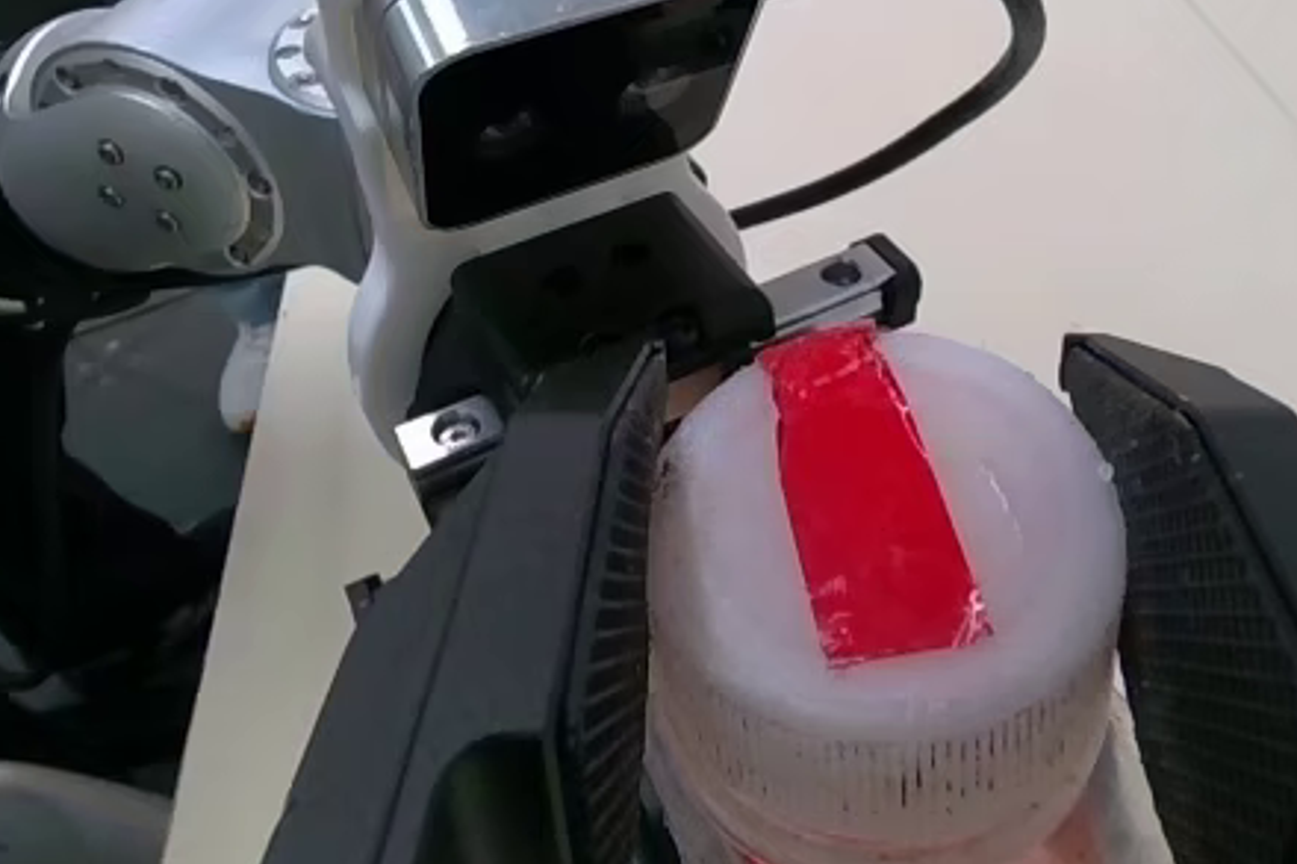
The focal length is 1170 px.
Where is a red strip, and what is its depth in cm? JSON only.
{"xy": [882, 579], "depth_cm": 8.2}
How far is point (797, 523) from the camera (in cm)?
8.6
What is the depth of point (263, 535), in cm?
32.4
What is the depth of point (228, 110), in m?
0.222
